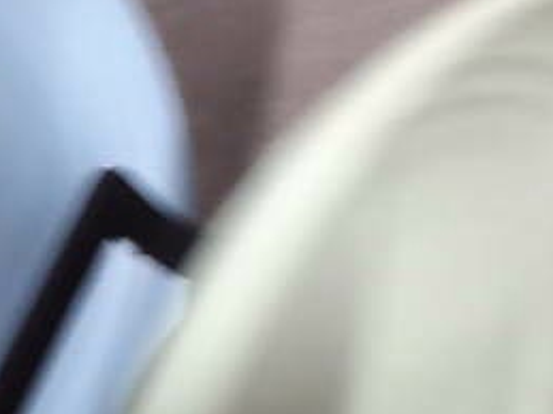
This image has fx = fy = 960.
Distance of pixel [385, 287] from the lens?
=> 0.152 metres.
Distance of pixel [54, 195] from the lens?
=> 0.270 metres.
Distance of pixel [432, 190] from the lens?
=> 0.154 metres.
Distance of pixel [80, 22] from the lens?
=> 0.255 metres.
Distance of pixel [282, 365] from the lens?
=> 0.136 metres.
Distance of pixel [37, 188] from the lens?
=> 0.267 metres.
